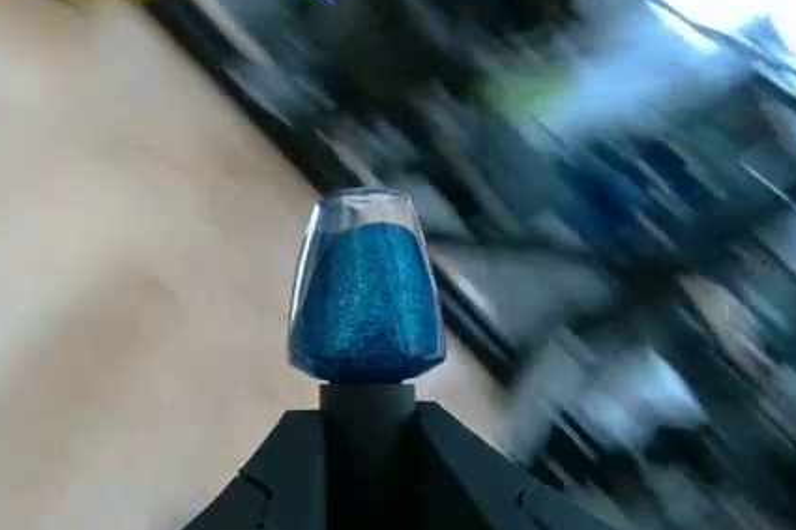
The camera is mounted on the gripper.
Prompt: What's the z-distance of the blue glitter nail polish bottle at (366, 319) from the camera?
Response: 3.7in

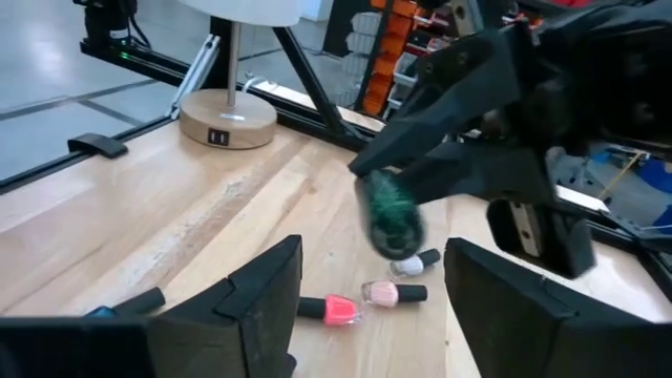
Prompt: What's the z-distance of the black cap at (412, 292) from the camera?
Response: 12.5in

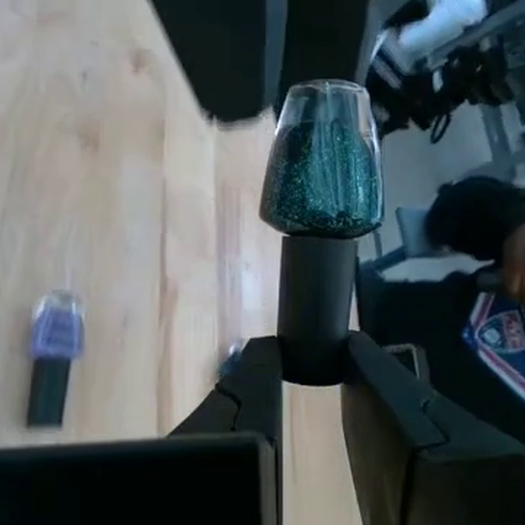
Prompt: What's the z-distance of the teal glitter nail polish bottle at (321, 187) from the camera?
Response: 3.6in

